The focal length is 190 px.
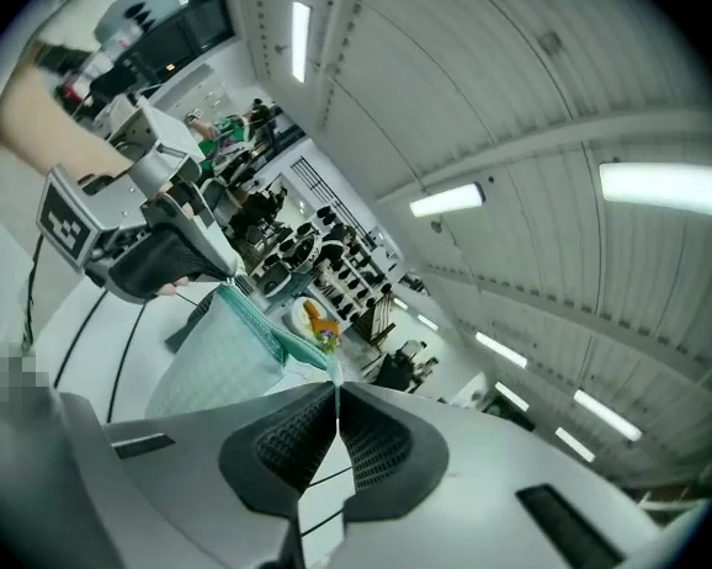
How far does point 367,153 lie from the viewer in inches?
110.08

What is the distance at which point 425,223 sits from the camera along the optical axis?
3.13 metres

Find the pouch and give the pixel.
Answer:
(218, 352)

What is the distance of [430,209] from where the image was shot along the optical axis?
85.42 inches

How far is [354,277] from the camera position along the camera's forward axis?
350.4 centimetres

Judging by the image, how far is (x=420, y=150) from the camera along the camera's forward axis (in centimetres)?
198.0

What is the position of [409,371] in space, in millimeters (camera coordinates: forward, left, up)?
(1821, -572, -905)

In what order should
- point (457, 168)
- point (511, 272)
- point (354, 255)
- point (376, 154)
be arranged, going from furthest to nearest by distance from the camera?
point (354, 255) → point (376, 154) → point (511, 272) → point (457, 168)

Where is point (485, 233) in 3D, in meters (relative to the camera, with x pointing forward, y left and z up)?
(2.139, -1.685, 0.664)

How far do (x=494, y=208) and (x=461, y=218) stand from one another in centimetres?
57.0

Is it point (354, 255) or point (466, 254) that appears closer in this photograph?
point (466, 254)

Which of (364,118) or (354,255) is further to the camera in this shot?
(354,255)

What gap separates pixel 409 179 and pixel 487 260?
5.423 ft

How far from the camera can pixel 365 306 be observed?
3.63 meters

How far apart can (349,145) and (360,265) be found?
2.25m

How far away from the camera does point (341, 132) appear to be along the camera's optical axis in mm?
2776

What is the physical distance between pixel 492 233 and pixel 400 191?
4.552 feet

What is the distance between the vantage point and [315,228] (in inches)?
119.01
